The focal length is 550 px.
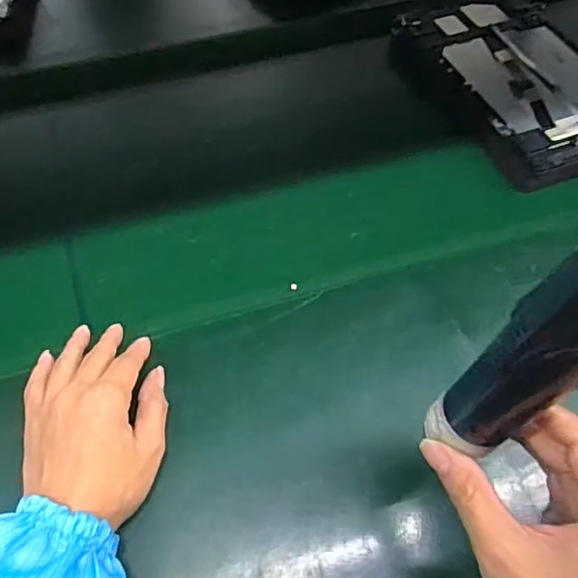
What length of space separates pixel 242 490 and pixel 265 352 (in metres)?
0.097

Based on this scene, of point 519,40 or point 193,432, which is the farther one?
point 519,40

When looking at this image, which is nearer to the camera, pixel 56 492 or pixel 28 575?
pixel 28 575

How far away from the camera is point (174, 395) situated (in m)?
0.370

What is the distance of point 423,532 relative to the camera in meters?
0.342

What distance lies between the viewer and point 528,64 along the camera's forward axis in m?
0.562

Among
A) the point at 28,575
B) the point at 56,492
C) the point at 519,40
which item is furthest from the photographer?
the point at 519,40

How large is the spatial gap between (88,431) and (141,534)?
7.5cm

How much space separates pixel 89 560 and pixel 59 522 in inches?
1.00

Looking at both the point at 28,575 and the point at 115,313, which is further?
the point at 115,313

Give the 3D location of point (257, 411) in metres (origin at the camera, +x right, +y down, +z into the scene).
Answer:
(-0.023, 0.084, 0.374)

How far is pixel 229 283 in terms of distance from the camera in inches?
17.17

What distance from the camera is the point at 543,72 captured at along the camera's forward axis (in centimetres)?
55.6

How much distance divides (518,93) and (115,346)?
0.431 metres

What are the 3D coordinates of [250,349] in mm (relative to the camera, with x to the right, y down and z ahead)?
(-29, 44, 398)

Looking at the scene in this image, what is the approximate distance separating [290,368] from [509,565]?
0.181m

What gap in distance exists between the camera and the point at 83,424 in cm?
30.6

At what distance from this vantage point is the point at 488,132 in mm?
522

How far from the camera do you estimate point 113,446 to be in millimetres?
309

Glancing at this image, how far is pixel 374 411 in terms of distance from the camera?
1.243 ft

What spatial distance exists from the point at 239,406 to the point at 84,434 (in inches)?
4.26

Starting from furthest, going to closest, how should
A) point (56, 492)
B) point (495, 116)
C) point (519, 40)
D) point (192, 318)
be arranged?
point (519, 40)
point (495, 116)
point (192, 318)
point (56, 492)

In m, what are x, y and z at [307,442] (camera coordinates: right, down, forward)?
(0.011, 0.102, 0.367)
